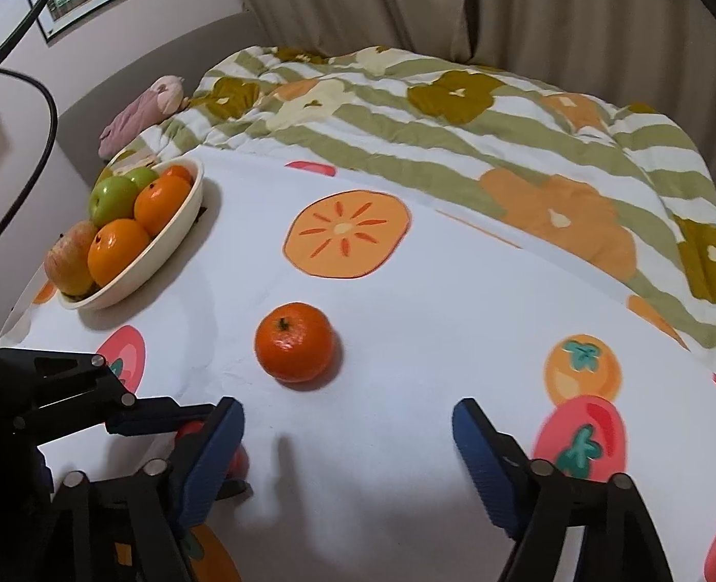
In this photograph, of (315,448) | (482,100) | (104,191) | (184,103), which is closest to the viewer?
(315,448)

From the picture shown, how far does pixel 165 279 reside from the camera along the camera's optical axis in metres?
0.22

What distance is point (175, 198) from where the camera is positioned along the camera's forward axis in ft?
0.73

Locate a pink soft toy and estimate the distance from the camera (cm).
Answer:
(139, 114), 78.0 cm

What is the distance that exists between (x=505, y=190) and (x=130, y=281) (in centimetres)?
50.3

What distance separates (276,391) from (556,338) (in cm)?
14.8

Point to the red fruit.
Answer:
(240, 462)

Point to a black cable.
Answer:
(53, 121)

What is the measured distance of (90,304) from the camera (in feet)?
0.59

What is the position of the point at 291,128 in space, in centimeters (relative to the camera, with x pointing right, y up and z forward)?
(-16.5, 42.7, 72.9)

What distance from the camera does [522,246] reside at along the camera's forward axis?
180mm

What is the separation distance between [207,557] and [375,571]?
0.09 meters

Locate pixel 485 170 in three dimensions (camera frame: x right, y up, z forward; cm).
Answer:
(21.8, 21.0, 48.4)

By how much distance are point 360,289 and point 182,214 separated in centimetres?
15.5

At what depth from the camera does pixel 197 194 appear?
0.761 feet

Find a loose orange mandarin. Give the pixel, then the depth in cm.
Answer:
[294, 347], 13.5 cm

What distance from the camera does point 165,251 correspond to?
21.2 centimetres

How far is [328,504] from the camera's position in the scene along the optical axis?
11.5 cm

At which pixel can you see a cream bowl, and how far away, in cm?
(167,240), 20.8 cm

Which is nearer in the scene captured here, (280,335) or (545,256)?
(280,335)

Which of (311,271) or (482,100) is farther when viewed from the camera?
(482,100)

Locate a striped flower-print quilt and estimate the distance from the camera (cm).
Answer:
[498,137], 53.3 cm

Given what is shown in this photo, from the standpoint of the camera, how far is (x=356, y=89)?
767mm
